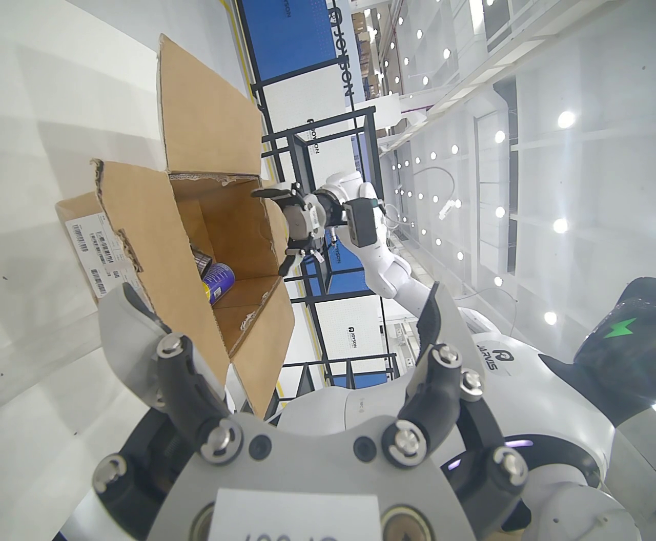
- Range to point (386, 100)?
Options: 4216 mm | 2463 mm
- 4216 mm
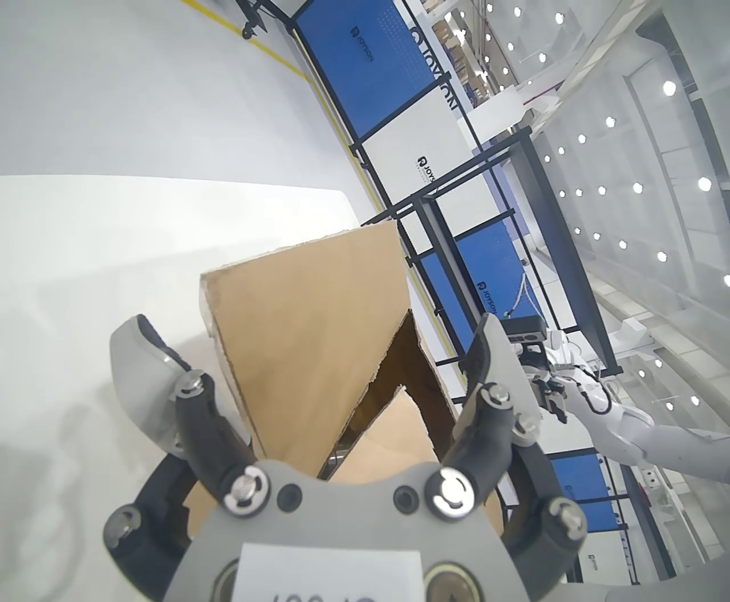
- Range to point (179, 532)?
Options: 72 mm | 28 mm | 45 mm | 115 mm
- 72 mm
